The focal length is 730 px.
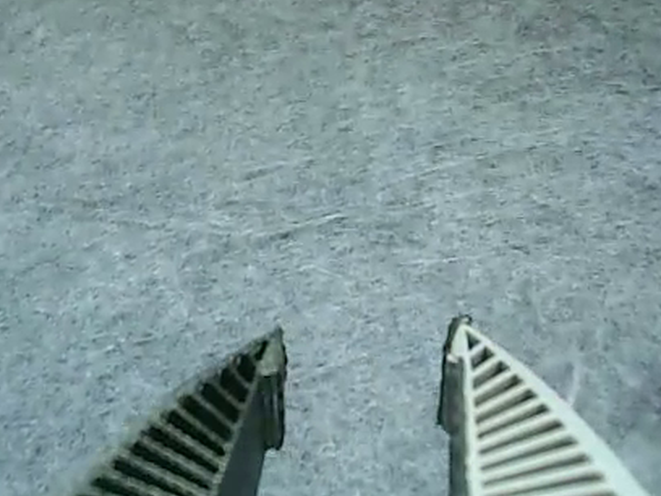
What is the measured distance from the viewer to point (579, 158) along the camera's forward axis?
0.776 feet

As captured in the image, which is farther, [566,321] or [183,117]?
[183,117]

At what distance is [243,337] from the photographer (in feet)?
0.713

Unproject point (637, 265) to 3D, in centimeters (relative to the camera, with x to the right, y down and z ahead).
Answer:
(9.0, 0.5, 21.5)

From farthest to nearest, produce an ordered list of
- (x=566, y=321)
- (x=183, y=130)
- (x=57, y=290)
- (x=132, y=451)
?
(x=183, y=130) > (x=57, y=290) > (x=566, y=321) > (x=132, y=451)

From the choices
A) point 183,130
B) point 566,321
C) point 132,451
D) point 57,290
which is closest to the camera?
point 132,451

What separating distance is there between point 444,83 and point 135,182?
4.50 inches

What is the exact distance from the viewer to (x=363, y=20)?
28.1 cm

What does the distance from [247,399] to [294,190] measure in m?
0.137

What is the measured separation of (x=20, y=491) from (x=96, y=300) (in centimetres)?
5.9

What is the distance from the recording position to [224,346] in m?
0.217

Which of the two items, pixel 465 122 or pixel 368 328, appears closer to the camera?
pixel 368 328

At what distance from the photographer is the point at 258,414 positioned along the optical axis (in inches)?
4.59

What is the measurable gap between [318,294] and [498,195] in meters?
0.066

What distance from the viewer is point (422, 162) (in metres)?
0.243

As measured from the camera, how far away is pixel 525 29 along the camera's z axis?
26.9cm

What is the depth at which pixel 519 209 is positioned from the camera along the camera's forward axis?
0.751ft

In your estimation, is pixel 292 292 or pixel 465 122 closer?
pixel 292 292

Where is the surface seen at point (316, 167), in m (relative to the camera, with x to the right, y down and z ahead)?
(-0.005, -0.027, 0.247)

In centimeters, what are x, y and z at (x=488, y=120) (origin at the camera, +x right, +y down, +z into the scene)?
(5.4, -4.3, 24.9)

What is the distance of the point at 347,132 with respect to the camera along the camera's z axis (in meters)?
0.253

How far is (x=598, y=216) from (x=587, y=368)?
0.051 m

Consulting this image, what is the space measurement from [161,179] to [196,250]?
0.034 metres
